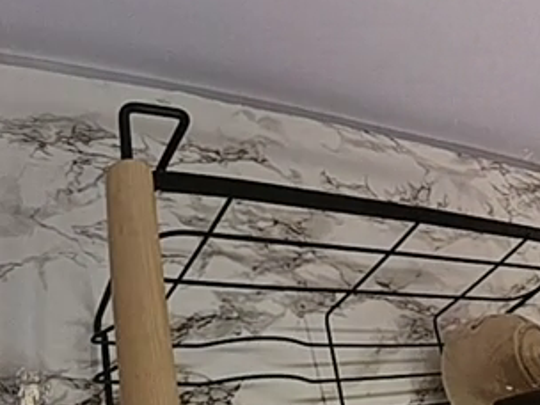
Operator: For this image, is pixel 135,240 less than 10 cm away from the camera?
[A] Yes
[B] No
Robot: [B] No
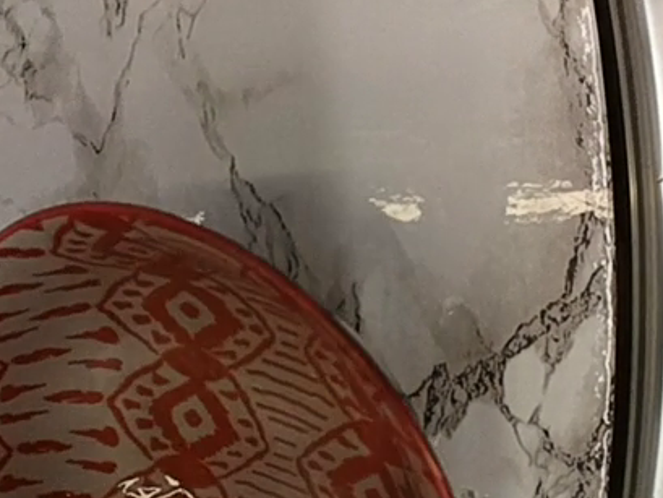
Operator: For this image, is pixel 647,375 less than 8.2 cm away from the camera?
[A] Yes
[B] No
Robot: [B] No
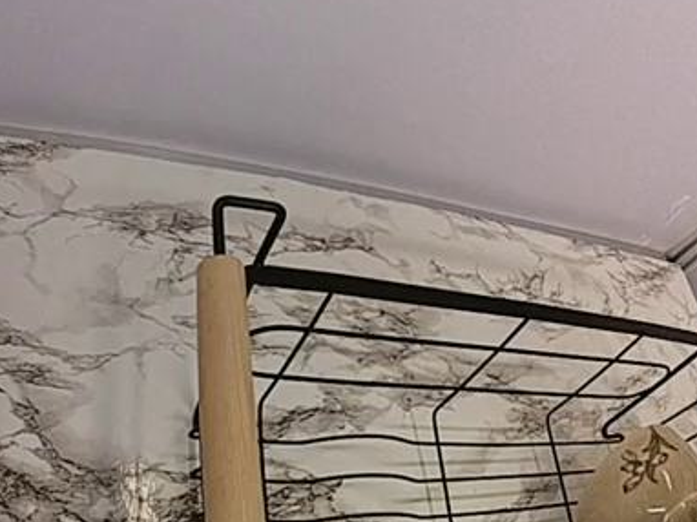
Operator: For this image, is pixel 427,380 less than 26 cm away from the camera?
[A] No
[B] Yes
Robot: [A] No
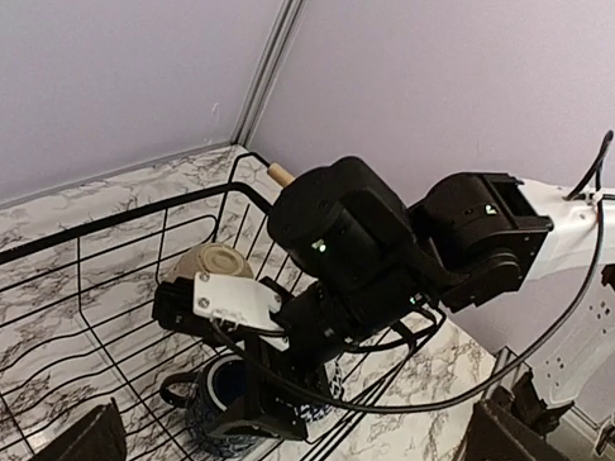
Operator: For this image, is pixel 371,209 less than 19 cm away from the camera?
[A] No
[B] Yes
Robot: [A] No
